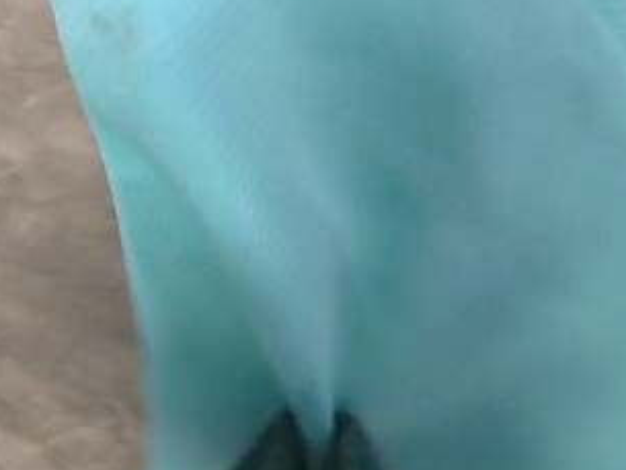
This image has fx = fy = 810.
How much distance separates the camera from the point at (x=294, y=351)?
Measured from the camera, the point at (x=294, y=351) is 0.136 metres away.
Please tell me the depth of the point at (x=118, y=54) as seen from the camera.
The distance from the camera to the point at (x=118, y=54) is 0.115 metres.
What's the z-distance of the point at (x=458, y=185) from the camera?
In camera coordinates, the point at (x=458, y=185) has a depth of 0.122 metres.
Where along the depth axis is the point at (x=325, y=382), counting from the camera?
Relative to the camera, the point at (x=325, y=382) sits at a depth of 0.140 metres.
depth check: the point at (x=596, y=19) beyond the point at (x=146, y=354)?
no
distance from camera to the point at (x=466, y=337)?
The z-distance from the camera to the point at (x=466, y=337) is 0.134 metres.
